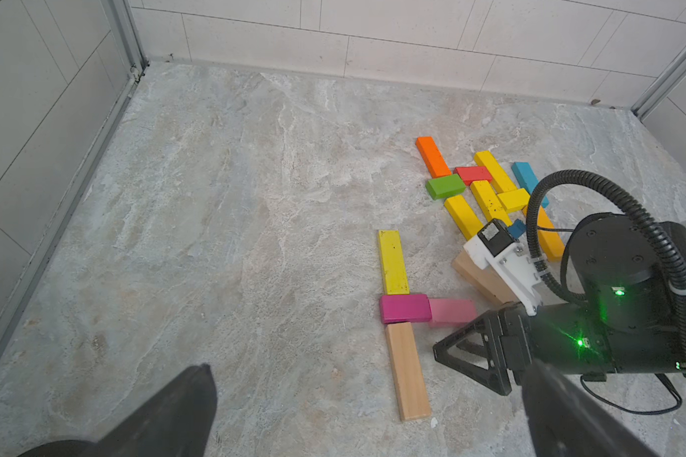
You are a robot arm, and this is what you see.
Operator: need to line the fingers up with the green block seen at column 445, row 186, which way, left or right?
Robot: Right
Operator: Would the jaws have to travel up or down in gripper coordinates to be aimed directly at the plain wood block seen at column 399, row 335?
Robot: Down
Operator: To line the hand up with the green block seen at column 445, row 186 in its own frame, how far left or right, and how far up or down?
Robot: Right: 11.6 cm, down: 14.6 cm
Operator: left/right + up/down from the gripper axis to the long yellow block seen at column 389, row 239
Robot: Right: 2.4 cm, down: 17.2 cm
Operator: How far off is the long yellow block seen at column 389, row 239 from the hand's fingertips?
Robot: 35.0 cm
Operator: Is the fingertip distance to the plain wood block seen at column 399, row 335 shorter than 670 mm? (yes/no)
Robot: Yes
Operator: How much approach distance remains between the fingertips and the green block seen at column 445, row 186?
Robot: 40.1 cm
